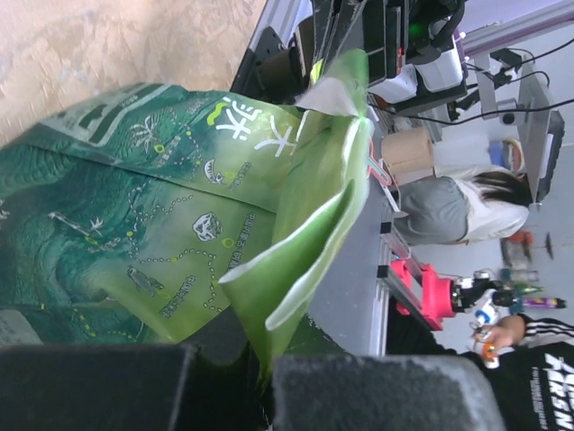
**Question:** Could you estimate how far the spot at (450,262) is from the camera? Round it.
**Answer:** 243 cm

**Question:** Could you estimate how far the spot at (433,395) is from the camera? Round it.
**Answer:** 3 cm

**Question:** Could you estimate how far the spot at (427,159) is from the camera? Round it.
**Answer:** 88 cm

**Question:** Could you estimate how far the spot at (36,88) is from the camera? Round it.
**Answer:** 27 cm

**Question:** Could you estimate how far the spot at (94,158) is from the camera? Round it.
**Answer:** 20 cm

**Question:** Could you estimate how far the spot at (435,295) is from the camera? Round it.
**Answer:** 97 cm

